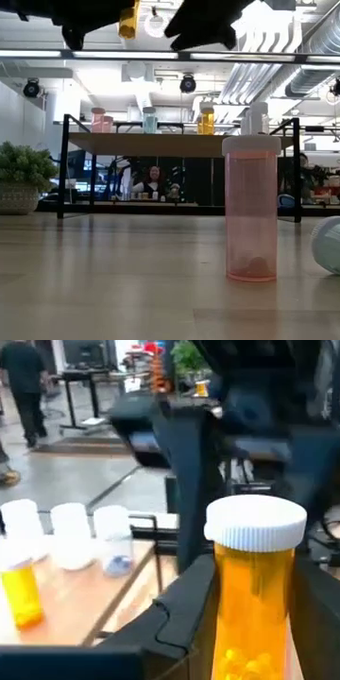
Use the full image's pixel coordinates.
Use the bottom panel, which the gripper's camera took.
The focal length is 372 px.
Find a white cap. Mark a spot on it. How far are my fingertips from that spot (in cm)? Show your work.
Where the fingertips would meet: at (258, 575), depth ≈ 11.0 cm
White cap: at (253, 522), depth ≈ 9.4 cm
Ahead = object depth - fingertip depth = 9.4 - 11.0 = -1.6 cm
Right of the fingertips ≈ -0.3 cm
Down from the fingertips ≈ -1.6 cm
Total distance = sqrt(ahead^2 + right^2 + down^2) = sqrt((-1.6)^2 + (-0.3)^2 + (-1.6)^2) = 2.3 cm
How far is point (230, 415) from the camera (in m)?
0.207
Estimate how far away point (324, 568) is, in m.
0.629
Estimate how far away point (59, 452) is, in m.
4.802
